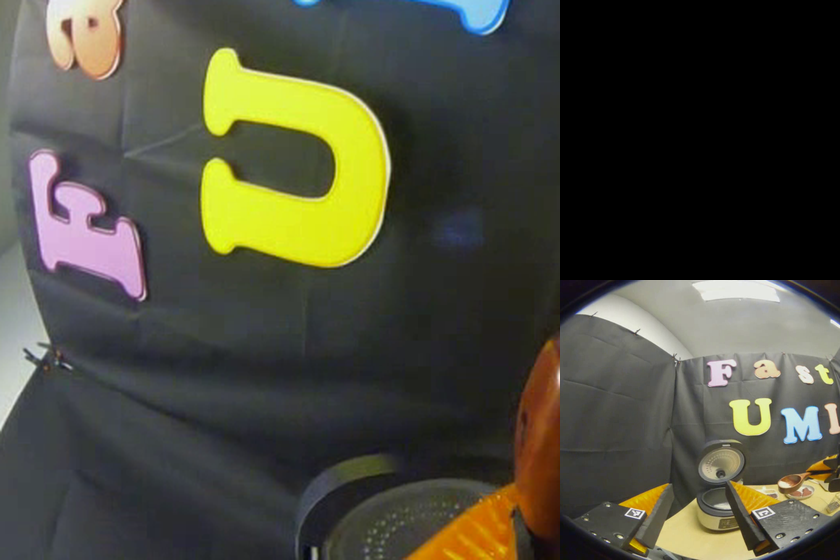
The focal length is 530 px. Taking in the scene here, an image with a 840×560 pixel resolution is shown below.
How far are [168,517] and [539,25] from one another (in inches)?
45.39

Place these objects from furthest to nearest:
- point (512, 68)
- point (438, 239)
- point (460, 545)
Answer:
point (438, 239) > point (512, 68) > point (460, 545)

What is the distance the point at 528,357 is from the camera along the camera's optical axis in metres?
0.731

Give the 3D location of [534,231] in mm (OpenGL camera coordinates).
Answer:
(332, 73, -619)

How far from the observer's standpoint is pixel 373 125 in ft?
2.083

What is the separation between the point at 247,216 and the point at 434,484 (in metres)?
0.546

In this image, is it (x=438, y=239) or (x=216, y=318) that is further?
(x=216, y=318)

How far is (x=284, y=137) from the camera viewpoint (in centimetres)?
71.3

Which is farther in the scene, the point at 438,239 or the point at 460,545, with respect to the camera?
the point at 438,239

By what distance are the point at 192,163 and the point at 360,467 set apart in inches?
23.41

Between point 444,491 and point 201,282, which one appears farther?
point 201,282

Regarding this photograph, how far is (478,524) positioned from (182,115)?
2.568 ft

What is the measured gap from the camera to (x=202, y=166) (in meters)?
0.800

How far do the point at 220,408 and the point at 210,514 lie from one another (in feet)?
0.822

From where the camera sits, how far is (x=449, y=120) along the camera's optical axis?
59.4 centimetres

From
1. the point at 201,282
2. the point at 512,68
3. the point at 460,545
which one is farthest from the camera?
the point at 201,282

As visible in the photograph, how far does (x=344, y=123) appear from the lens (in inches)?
25.77

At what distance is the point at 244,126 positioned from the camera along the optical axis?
733mm

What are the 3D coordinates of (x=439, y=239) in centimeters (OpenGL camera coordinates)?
(21.9, 6.3, -68.6)

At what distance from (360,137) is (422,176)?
10.1 centimetres

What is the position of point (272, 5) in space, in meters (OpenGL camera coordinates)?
(-0.059, 0.402, -0.629)

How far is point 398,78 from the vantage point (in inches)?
23.53

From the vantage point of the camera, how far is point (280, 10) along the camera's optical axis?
0.626m
